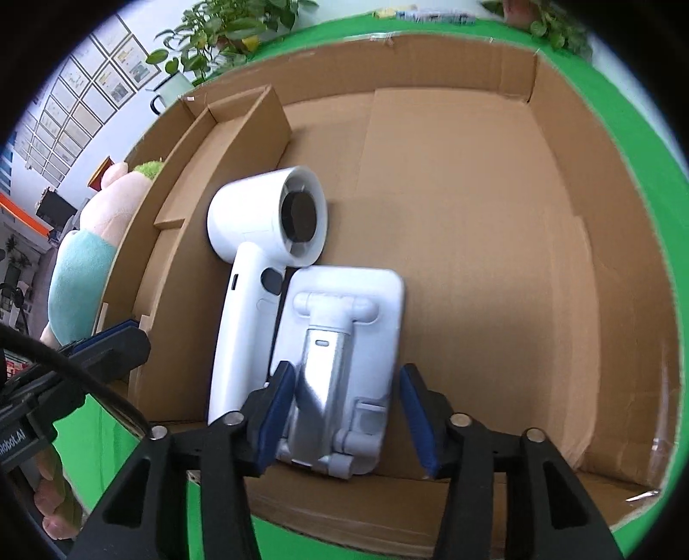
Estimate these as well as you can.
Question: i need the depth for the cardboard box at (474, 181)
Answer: Approximately 15.5 cm

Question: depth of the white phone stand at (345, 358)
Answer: Approximately 11.3 cm

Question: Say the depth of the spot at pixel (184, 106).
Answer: Approximately 23.8 cm

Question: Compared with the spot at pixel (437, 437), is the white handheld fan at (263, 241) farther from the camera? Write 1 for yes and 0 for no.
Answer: 1

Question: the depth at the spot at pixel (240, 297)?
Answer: Approximately 11.9 cm

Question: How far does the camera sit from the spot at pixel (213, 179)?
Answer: Approximately 14.1 cm

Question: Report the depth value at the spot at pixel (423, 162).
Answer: Approximately 16.9 cm

